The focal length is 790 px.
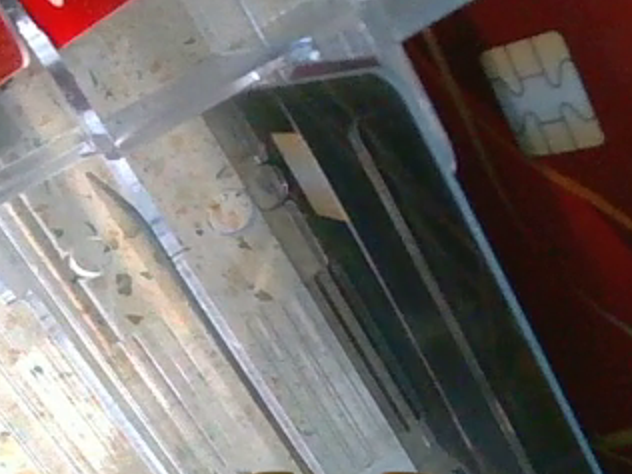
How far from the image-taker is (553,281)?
3.12 inches

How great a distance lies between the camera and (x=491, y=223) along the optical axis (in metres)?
0.08

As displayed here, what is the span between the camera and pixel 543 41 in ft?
0.21

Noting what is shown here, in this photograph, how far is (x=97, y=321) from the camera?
159mm

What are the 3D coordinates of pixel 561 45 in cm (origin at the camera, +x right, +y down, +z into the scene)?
(2.0, -1.6, 6.3)

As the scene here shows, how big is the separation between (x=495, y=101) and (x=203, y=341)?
0.11 meters

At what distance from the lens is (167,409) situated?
167mm

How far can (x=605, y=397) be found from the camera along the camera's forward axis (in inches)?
3.31

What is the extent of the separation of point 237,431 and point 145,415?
2.0 centimetres

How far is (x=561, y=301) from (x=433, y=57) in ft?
0.09

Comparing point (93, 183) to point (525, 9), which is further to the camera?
point (93, 183)

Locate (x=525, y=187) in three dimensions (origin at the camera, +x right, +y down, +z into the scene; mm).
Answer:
(20, -5, 74)

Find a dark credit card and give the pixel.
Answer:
[405,273]

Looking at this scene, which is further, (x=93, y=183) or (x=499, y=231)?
(x=93, y=183)

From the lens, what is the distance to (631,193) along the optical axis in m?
0.07

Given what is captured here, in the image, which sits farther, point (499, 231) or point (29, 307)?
point (29, 307)

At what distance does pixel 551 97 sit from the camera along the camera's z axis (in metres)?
0.07

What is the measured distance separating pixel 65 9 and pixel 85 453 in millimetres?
112
